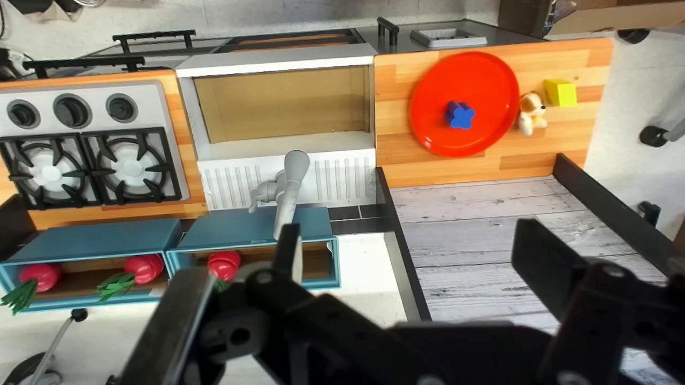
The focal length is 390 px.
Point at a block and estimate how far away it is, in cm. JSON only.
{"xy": [560, 92], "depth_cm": 65.6}
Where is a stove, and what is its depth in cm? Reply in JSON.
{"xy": [91, 107], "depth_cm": 66.3}
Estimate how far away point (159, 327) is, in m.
0.09
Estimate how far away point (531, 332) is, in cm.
9.5
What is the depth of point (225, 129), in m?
0.78
